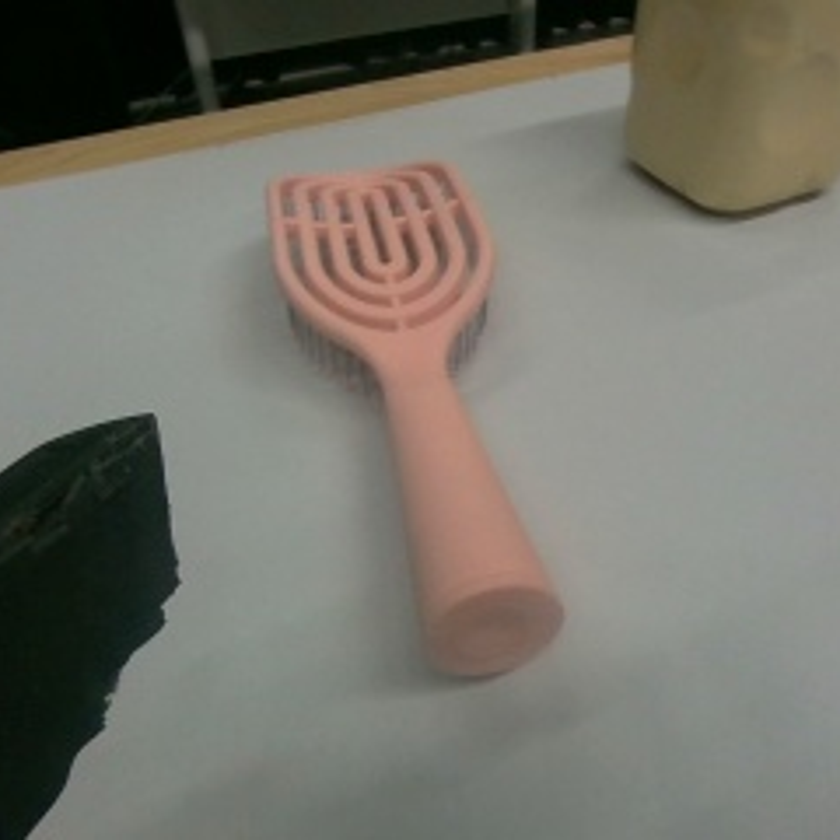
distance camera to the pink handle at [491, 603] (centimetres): 15.7
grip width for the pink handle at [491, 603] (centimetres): 2.4
